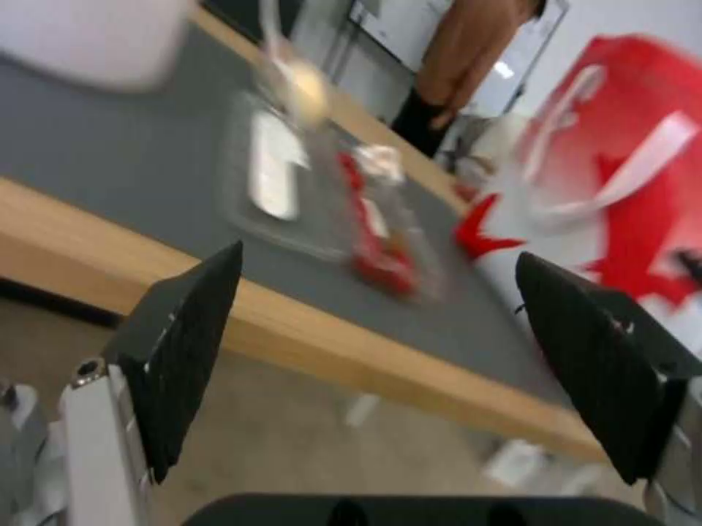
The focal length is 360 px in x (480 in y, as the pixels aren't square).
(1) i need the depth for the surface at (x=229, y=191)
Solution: 29.1 cm
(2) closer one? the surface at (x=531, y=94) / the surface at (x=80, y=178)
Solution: the surface at (x=80, y=178)
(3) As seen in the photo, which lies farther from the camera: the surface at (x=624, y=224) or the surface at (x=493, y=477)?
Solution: the surface at (x=493, y=477)
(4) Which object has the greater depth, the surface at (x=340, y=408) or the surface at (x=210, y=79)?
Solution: the surface at (x=340, y=408)
